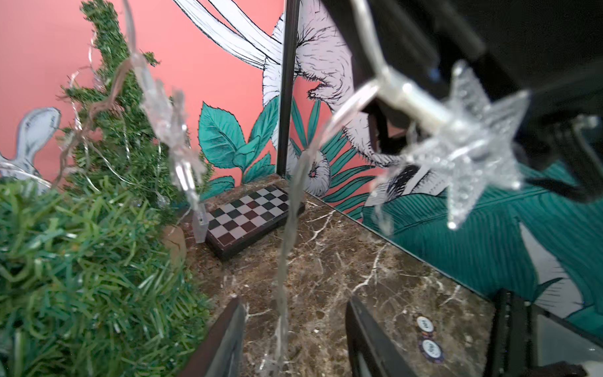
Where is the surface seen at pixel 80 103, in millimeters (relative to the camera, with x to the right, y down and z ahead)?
(-296, -107, 283)

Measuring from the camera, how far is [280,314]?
1.348 feet

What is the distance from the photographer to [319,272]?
0.508 m

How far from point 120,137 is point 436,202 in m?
0.656

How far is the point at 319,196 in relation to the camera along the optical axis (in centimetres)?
84.7

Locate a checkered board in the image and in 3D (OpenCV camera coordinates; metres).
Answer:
(253,216), at (-0.132, 0.070, 0.598)

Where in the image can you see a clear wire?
(287, 251)

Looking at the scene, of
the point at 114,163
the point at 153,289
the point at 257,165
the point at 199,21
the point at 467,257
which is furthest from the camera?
the point at 257,165

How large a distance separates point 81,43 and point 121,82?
8.51 inches

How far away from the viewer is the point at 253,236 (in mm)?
543

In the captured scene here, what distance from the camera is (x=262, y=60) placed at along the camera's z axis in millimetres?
686

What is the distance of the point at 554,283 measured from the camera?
472mm

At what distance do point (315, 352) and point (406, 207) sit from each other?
0.417 meters

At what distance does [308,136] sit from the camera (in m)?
0.796

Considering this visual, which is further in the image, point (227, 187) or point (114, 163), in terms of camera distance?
point (227, 187)

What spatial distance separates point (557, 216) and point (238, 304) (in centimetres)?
61.4

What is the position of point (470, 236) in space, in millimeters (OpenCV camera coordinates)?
(395, 104, 542)

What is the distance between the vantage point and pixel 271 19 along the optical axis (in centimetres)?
65.7

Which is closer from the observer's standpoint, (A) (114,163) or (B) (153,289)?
(B) (153,289)
